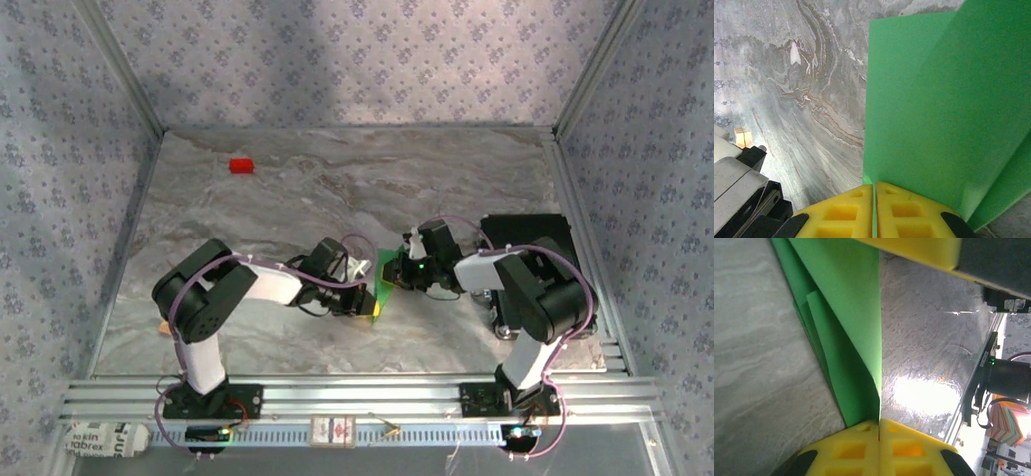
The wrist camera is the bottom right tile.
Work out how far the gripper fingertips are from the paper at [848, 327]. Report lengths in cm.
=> Something like 5.2 centimeters.
